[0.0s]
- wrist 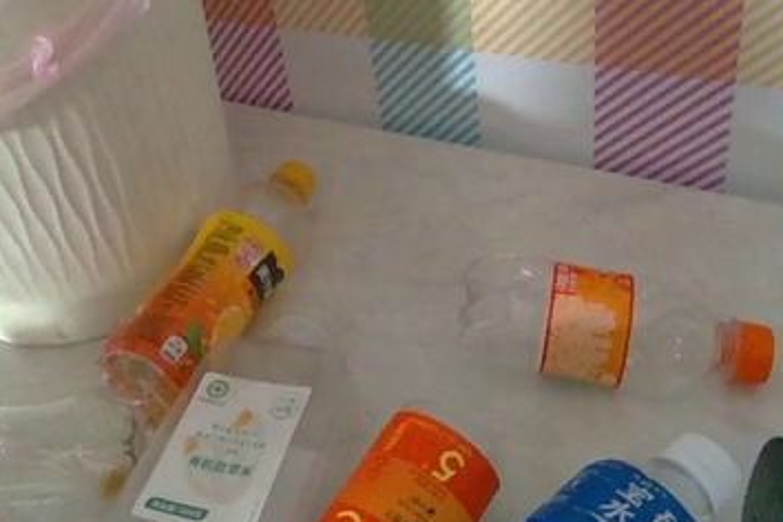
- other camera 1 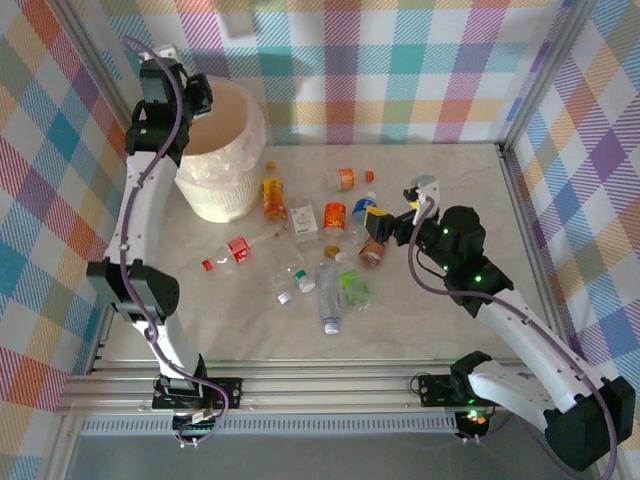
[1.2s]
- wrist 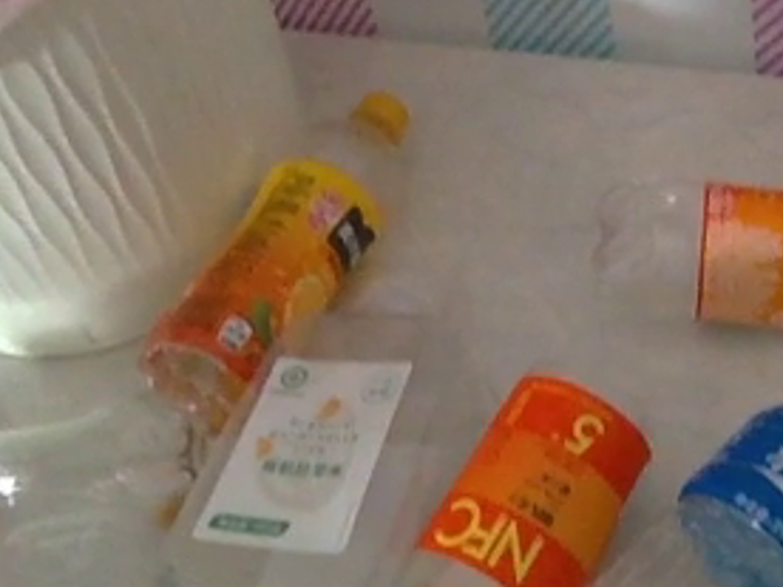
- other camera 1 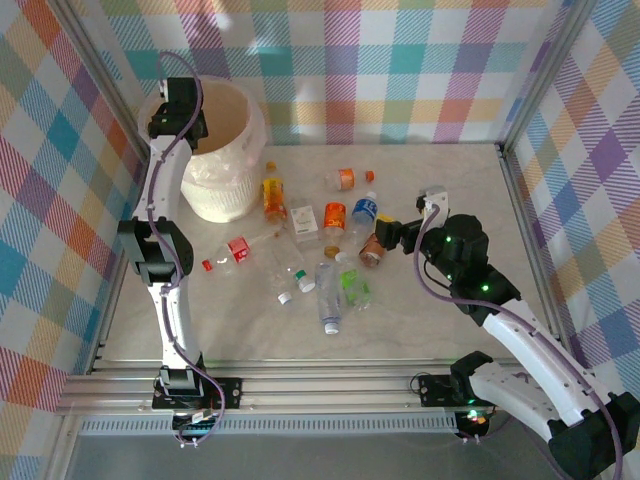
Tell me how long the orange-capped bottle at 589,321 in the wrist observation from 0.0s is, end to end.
I'd say 0.152 metres.
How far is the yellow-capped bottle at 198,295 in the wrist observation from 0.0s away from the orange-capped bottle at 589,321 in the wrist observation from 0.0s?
About 0.214 metres.
